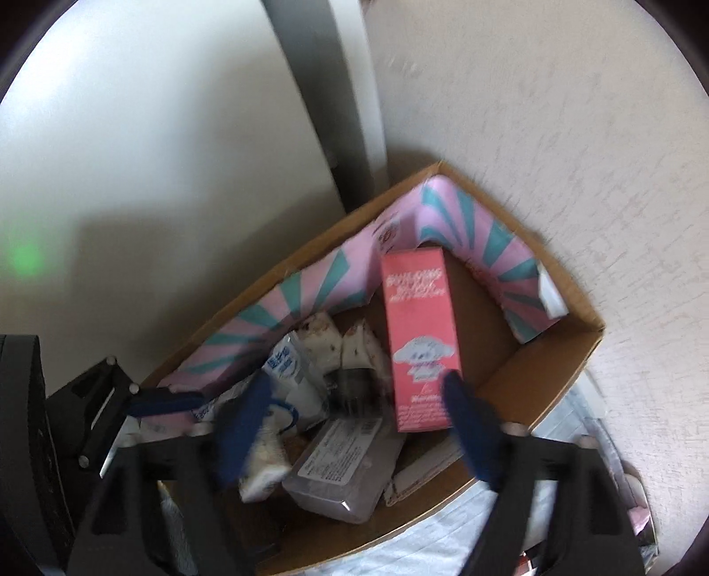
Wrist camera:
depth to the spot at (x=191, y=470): 55 mm
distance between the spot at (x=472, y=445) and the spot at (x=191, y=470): 87 mm
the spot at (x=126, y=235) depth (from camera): 147 mm
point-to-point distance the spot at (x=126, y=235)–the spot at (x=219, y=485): 191 mm
